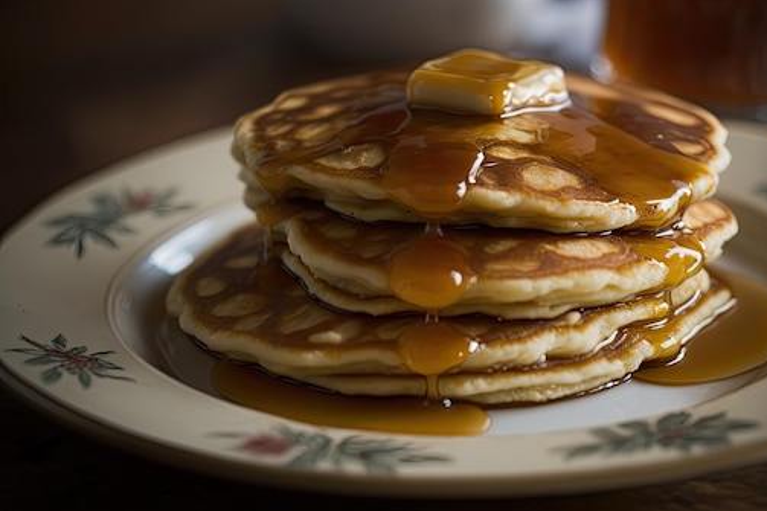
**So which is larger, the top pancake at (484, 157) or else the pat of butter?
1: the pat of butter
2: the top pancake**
2

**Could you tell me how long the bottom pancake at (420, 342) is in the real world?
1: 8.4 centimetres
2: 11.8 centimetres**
2

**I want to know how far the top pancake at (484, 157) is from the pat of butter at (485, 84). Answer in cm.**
2.7 centimetres

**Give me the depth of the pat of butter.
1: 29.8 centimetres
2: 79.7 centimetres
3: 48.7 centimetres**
3

